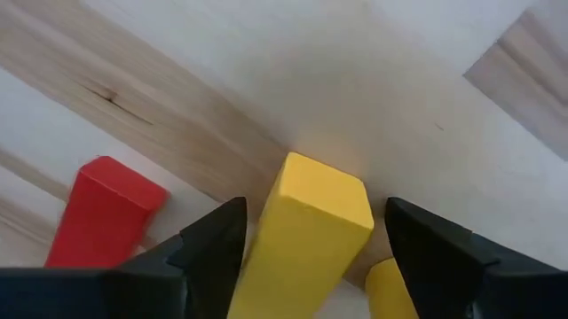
For the red block located at x=102, y=217 to come late in a sideways sweep across the picture, which side should the sweep start on, left or right? Right
If you faced the camera, which of your ears, right or left, would be nearer to the red block located at x=102, y=217? Right
